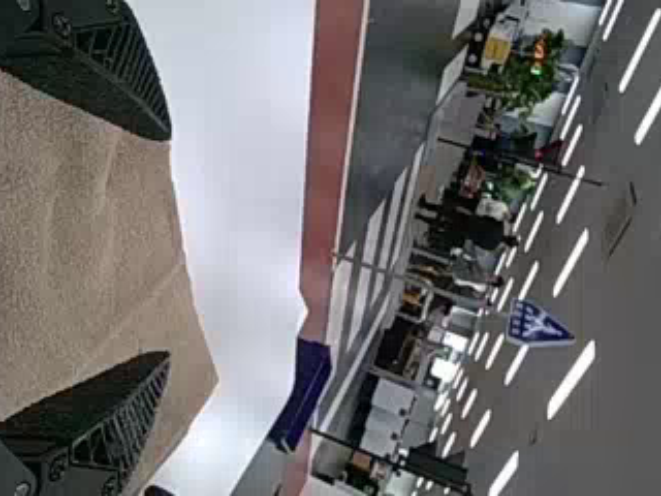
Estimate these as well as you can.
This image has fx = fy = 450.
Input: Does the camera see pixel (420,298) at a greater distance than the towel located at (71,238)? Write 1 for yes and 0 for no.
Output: 1
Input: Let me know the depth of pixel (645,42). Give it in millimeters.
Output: 6317 millimeters
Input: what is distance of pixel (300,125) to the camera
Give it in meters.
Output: 0.548 meters
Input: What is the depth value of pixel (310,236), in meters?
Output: 3.436 meters
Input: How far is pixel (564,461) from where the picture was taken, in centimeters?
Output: 449.0 centimeters
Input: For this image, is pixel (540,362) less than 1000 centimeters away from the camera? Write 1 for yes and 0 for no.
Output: 1
